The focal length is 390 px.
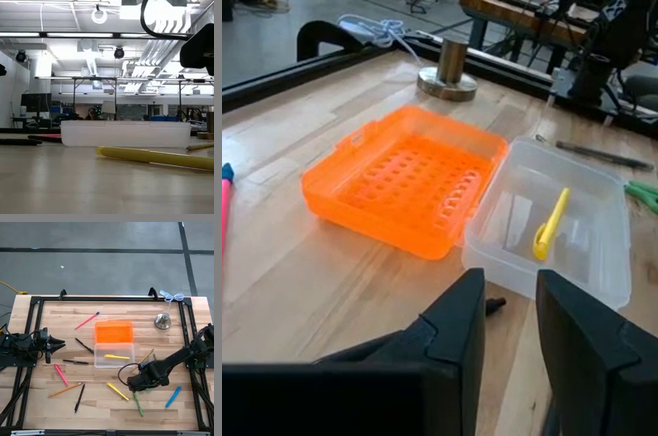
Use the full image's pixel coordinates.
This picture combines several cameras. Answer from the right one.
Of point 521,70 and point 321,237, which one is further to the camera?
point 521,70

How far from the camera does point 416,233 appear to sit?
298mm

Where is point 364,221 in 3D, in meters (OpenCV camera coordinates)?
(-0.057, 0.002, 0.310)

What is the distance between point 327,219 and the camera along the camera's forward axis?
0.32 meters

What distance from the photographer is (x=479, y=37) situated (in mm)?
1777

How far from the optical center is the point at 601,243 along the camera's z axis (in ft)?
1.24

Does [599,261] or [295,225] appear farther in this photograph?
[599,261]

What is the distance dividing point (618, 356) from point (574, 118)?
665 mm

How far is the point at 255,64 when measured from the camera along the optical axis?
105.80 inches

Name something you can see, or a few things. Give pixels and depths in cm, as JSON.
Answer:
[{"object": "yellow pen", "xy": [550, 224], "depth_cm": 36.4}, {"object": "orange lid", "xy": [402, 178], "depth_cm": 39.7}]

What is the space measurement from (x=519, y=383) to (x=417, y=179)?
22.5 centimetres

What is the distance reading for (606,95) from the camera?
2.303 feet

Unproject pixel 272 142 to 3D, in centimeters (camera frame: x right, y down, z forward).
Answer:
(-16.7, -7.6, 41.1)

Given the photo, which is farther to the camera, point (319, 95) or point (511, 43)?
point (511, 43)

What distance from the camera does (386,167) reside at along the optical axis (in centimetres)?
40.6

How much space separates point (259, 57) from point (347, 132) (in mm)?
2772

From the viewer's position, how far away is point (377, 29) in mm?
691

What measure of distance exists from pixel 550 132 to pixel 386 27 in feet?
1.16
